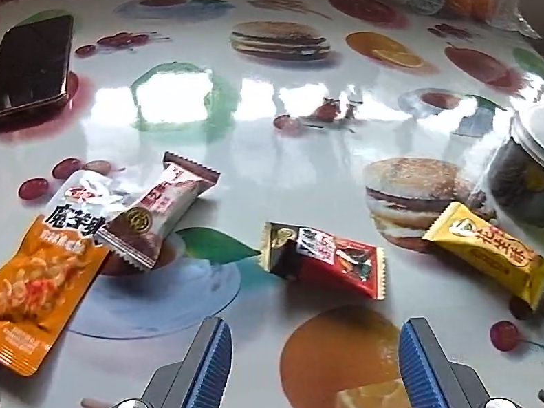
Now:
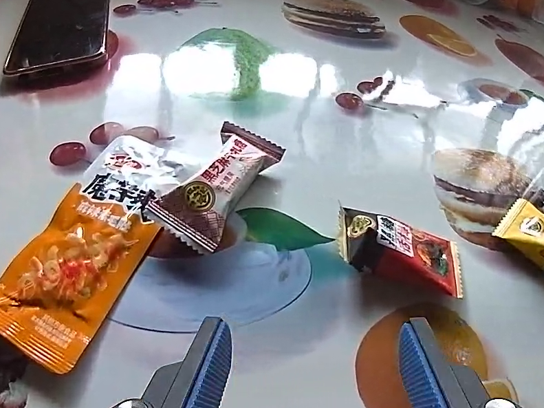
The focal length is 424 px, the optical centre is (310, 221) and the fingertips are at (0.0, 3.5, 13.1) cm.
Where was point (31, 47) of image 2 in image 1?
[2, 91]
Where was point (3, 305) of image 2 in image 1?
out of view
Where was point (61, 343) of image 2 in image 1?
[27, 350]
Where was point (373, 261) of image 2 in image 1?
[295, 270]
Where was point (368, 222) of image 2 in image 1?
[289, 234]
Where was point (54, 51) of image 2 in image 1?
[22, 95]
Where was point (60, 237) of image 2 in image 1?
[26, 261]
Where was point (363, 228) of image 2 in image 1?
[284, 240]
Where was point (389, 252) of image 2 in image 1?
[309, 261]
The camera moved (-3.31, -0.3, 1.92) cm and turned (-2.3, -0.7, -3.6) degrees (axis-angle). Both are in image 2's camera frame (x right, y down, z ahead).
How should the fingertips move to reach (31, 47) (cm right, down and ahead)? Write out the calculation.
Same point in image 1: (2, 91)
Lens distortion: too large to triangulate
Depth by eye ≈ 23.1 cm
Right of the camera ≈ -19.5 cm
Down from the camera ≈ -12.1 cm
Offset = (right, down, depth) - fingertips = (-19.5, -12.1, 23.1) - (0.0, 3.5, 13.1) = (-19.5, -15.6, 10.0) cm
Is that point where the fingertips would close? no
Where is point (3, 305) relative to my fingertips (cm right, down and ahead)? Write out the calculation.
Same point in image 1: out of view, so can't triangulate
Depth by eye ≈ 13.7 cm
Right of the camera ≈ -12.6 cm
Down from the camera ≈ 3.4 cm
Offset = (right, down, depth) - fingertips = (-12.6, 3.4, 13.7) - (0.0, 3.5, 13.1) = (-12.6, -0.1, 0.6) cm
Is that point where the fingertips would close? no
